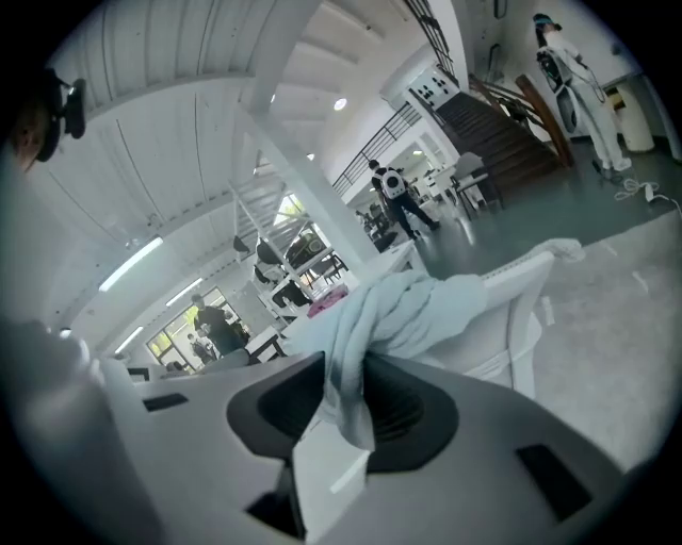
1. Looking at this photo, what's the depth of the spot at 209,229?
Around 2.63 m.
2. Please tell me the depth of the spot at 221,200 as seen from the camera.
Around 2.10 m.
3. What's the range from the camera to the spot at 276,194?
Around 1.57 m.
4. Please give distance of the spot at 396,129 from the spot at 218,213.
Around 6.24 m.
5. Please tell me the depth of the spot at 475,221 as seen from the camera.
Around 1.65 m.
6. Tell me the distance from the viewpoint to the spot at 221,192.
Around 2.06 m.
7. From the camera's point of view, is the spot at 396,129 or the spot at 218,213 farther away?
The spot at 396,129.
